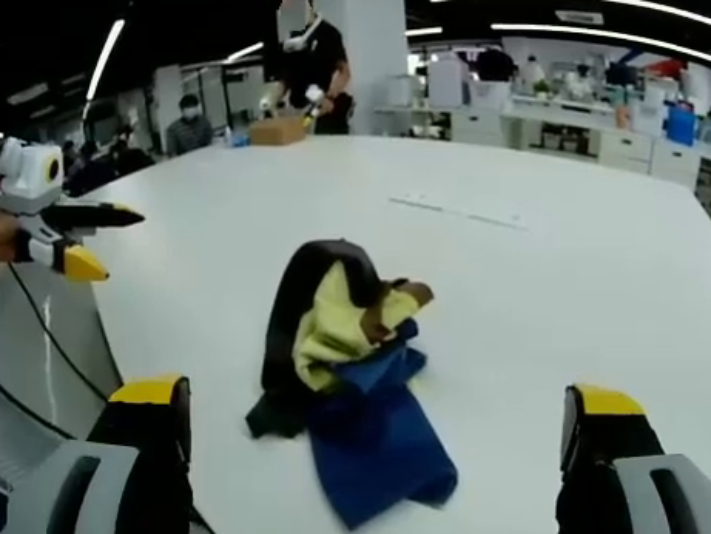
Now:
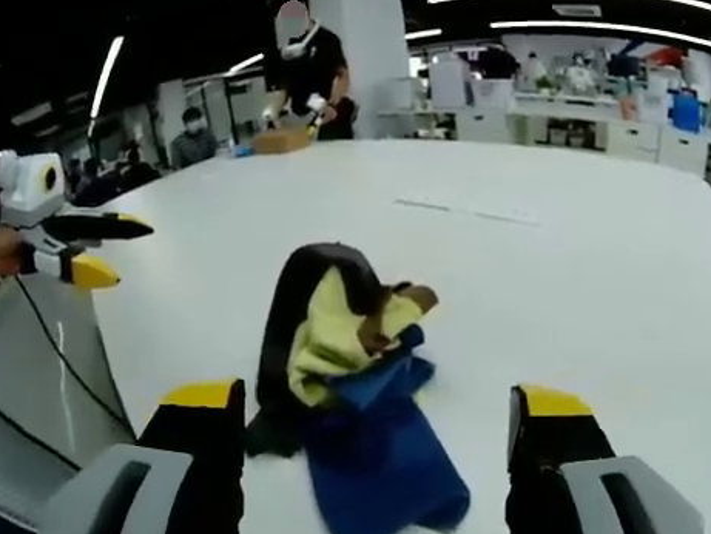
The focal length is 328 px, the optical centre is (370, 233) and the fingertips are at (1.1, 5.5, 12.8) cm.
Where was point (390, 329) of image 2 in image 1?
[390, 321]
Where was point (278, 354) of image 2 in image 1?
[283, 341]
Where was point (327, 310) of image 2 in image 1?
[332, 302]
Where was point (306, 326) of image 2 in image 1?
[311, 316]
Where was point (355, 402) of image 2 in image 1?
[359, 386]
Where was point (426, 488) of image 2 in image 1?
[418, 467]
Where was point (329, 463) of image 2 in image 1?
[332, 444]
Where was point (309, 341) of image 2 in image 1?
[314, 330]
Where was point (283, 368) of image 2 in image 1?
[288, 354]
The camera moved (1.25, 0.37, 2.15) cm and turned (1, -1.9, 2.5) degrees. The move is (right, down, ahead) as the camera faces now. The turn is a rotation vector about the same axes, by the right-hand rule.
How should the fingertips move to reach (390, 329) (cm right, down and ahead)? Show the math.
Match in image 1: (390, 321)
Lens distortion: small
Corrected for the turn = (390, 321) rotated by (-1, 1.9, -2.5) degrees = (405, 326)
Shift in x = 405 − 390 = 15 px
Pixels from centre = 405 − 370 = 35 px
Depth = (focal length × move right − pixels from centre × move ahead) ÷ shift = (328 × 1.25 − 35 × 2.15) ÷ 15 = (410 − 75.25) ÷ 15 = 334.75 ÷ 15 = 22.3 cm
Right of the camera ≈ 1.4 cm
Down from the camera ≈ 6.8 cm
From the fingertips = (right, down, depth) − fingertips = (1.4, 6.8, 22.3) − (1.1, 5.5, 12.8) = (0.3, 1.3, 9.5) cm
If I closed now, would that point be between the fingertips? no
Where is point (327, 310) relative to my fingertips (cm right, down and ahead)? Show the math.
Match in image 1: (332, 302)
Lens distortion: small
Corrected for the turn = (332, 302) rotated by (-1, 1.9, -2.5) degrees = (346, 309)
Shift in x = 346 − 327 = 19 px
Pixels from centre = 346 − 370 = -24 px
Depth = (focal length × move right − pixels from centre × move ahead) ÷ shift = (328 × 1.25 − (-24) × 2.15) ÷ 19 = (410 − (-51.6)) ÷ 19 = 461.6 ÷ 19 = 24.3 cm
Right of the camera ≈ -3.2 cm
Down from the camera ≈ 5.9 cm
From the fingertips = (right, down, depth) − fingertips = (-3.2, 5.9, 24.3) − (1.1, 5.5, 12.8) = (-4.3, 0.4, 11.5) cm
If I closed now, would that point be between the fingertips? no
